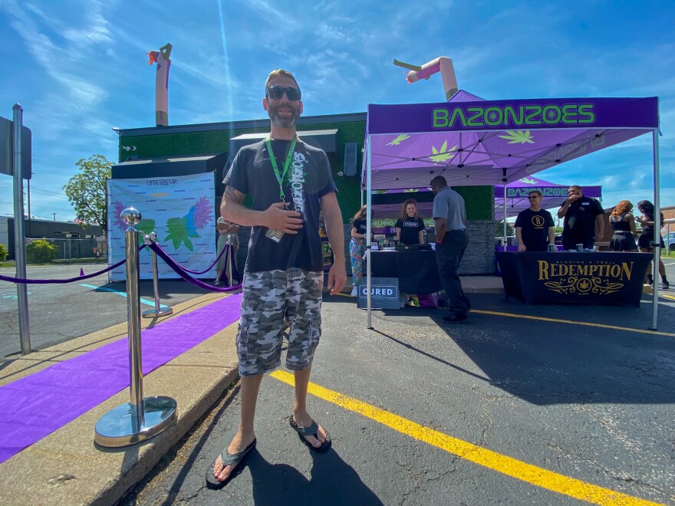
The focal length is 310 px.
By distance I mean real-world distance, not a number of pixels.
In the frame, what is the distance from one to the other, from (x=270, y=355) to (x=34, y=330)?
4313 mm

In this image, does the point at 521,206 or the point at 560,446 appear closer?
the point at 560,446

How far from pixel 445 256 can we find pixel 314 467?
3.18 m

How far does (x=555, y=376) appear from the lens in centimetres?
261

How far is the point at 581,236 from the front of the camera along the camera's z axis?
5715 millimetres

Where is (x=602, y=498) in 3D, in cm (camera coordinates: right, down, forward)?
(121, 112, 140)

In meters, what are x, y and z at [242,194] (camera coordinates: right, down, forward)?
(-0.53, -0.33, 1.71)

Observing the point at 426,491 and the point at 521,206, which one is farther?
the point at 521,206

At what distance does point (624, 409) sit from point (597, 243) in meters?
5.90

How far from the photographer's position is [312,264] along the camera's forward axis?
65.8 inches

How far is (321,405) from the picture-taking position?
7.24 feet

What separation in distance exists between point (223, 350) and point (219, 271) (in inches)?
193

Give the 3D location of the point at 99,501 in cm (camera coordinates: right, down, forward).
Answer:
(-101, 105, 130)

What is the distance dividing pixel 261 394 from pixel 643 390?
2.93 metres

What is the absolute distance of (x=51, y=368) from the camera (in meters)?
2.67

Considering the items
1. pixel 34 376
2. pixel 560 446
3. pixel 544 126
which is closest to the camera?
pixel 560 446

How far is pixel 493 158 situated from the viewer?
666 centimetres

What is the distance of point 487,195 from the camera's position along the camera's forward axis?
8.84m

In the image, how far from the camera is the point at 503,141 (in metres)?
5.88

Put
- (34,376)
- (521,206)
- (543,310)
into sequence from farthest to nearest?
(521,206) > (543,310) > (34,376)

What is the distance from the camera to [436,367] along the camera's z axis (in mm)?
2836

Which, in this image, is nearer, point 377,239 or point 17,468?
point 17,468

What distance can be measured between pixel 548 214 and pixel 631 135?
1.52 metres
